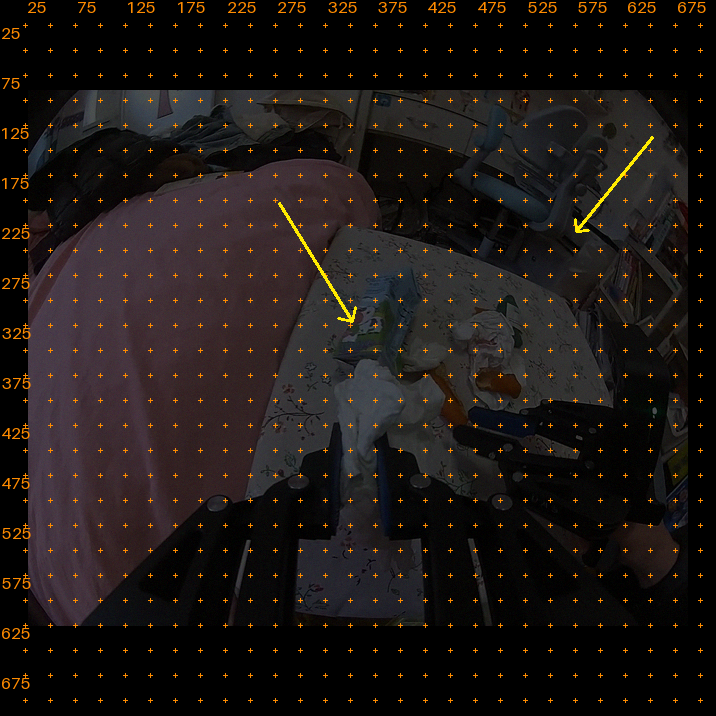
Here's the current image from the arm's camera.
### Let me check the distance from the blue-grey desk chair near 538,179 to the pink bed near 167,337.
around 99.2 centimeters

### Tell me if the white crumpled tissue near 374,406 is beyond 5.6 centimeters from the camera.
yep

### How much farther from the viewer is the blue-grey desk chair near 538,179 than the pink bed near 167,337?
around 37.4 centimeters

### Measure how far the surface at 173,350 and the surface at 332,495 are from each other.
around 17.3 centimeters

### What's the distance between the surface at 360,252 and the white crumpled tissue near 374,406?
around 30.6 centimeters

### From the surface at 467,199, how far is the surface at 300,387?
around 159.2 centimeters

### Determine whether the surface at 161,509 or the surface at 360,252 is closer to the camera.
the surface at 161,509

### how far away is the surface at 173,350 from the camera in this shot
around 16.8 centimeters

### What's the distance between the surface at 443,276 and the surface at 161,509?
around 41.8 centimeters

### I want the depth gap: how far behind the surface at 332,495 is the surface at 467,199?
around 119.1 centimeters

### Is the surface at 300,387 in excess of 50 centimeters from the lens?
nope

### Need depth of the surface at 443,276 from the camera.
around 36.4 centimeters

